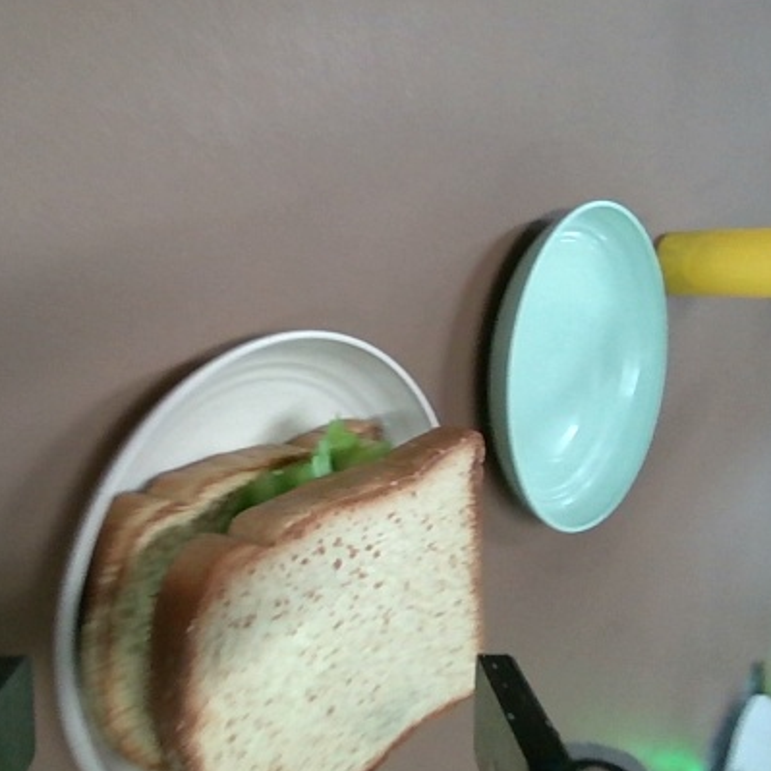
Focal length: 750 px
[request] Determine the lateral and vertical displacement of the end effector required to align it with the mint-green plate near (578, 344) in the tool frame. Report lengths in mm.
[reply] It's 182 mm right and 61 mm up in the gripper's frame.
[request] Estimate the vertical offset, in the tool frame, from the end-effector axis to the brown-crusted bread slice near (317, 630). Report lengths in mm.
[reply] Move the gripper 27 mm down.
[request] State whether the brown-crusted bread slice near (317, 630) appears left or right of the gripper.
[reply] Right!
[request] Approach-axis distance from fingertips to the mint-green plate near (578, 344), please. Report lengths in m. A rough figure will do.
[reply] About 0.31 m along the axis.
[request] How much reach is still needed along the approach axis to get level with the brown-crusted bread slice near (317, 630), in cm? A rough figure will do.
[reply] 9 cm along the approach axis.
